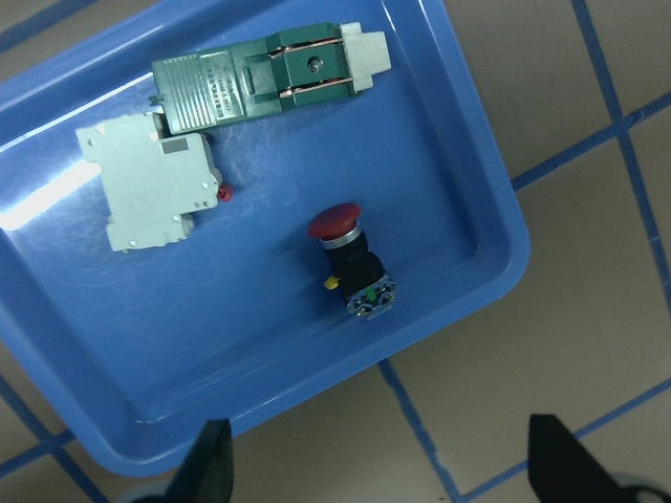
The tray at pixel (x=145, y=345), left or right of the fingertips, and how much (centimetres)?
14.1 cm left
How far does the hand have to reach forward to get level with the tray at pixel (x=145, y=345) (centimetres)?
15.8 cm
